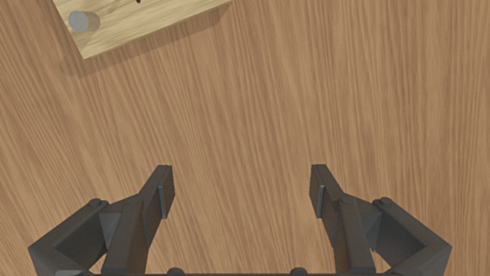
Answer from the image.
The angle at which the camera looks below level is 70°.
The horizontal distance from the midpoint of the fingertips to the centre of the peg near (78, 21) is 16.9 centimeters.
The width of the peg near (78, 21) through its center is 1.8 centimeters.
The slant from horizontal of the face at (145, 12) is 0°.
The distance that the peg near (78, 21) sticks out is 2.5 centimeters.
